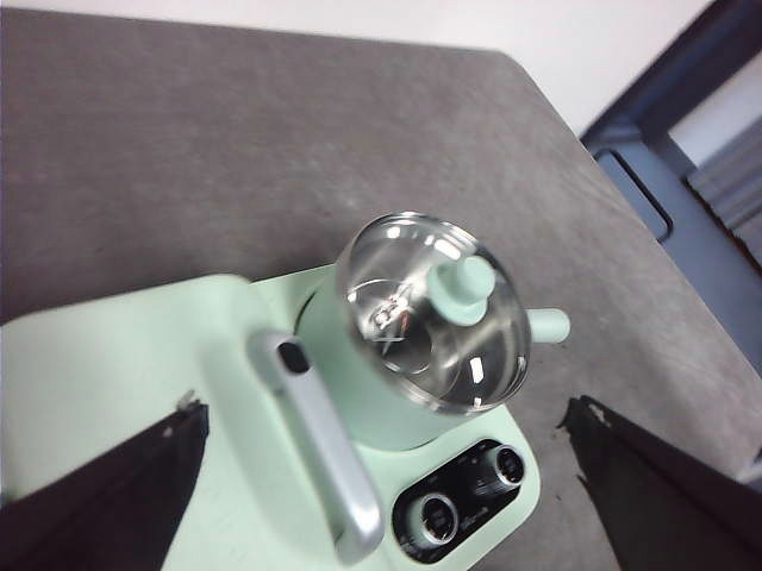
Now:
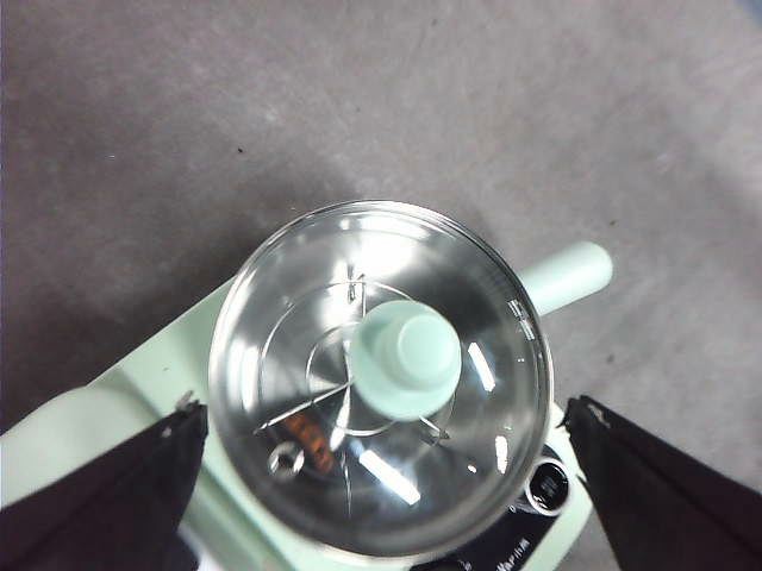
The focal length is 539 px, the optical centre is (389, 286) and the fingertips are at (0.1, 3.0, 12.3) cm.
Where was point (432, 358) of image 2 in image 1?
[479, 280]
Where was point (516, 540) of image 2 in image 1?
[480, 503]
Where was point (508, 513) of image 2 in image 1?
[476, 481]
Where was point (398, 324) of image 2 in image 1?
[462, 261]
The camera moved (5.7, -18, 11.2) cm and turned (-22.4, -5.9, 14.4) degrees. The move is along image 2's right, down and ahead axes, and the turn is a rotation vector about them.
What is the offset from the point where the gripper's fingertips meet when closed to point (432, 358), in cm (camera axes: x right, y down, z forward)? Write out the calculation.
Match in image 1: (479, 280)
Lens distortion: small
Without the rotation = (479, 280) rotated by (22.4, 5.9, -14.4) degrees = (515, 22)
Disparity in y = 22 - 358 = -336 px
Pixels from centre = 22 - 286 = -264 px
Depth = (focal length * move down - pixels from centre * move ahead) / disparity = (539 * (-18) - (-264) * 11.2) / (-336) = (-9702 - (-2956.8)) / (-336) = -6745.2 / (-336) = 20.1 cm
Right of the camera = (x - centre x) * depth / focal length = (432 - 389) * 20.1 / 539 = 1.6 cm
Down from the camera = (y - centre y) * depth / focal length = (358 - 286) * 20.1 / 539 = 2.7 cm
Offset = (right, down, depth) - fingertips = (1.6, 2.7, 20.1) - (0.1, 3.0, 12.3) = (1.5, -0.3, 7.8) cm
Is that point where the fingertips would close? no
